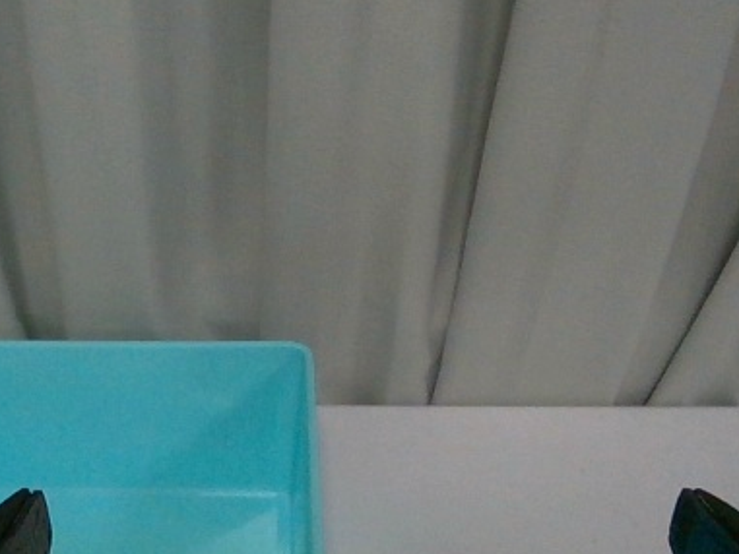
### I'm wondering how far point (84, 487) is from point (284, 24). I need it in millimeters. A rough figure will do.
287 mm.

### In terms of distance from the camera, does point (423, 31) exceed point (644, 376)? True or false?
False.

### ok so point (64, 305) and point (284, 24), which one is further away from the camera in this shot
Point (64, 305).

### Using depth, how far is point (644, 376) from point (423, 31), in millimeters? A rough figure will do.
300 mm.

### What depth would a depth sensor at the camera report for point (718, 24), in millimeters? A rough figure will do.
426 mm.

### Camera-to-point (84, 487) range, in millimeters? A rough figure will do.
439 mm.

### is point (22, 157) further away than 1000 mm from cam
True or false?
False.

### How much distance lies between point (64, 305) and point (22, 157), point to point, in millimeters? A rough figure will do.
95 mm.

